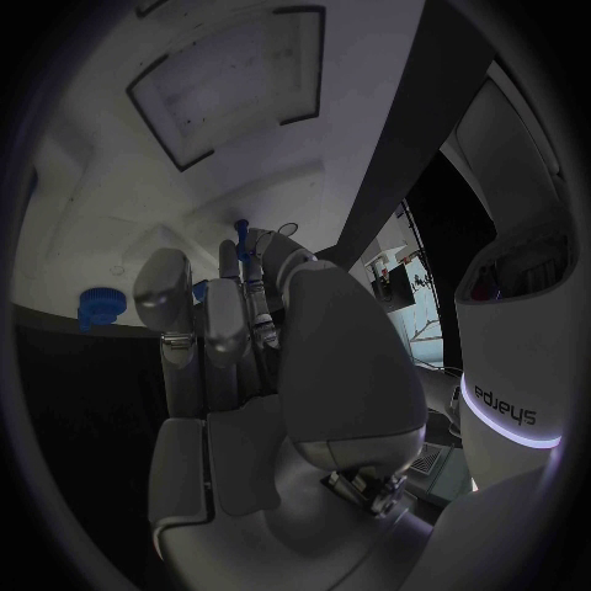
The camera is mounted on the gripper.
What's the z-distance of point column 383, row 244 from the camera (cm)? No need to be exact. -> 142 centimetres, roughly.
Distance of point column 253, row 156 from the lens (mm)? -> About 87 millimetres from the camera.
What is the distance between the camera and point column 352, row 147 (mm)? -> It's about 102 millimetres away.
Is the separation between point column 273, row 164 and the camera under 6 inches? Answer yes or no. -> Yes.
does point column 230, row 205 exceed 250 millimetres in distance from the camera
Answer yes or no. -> No.
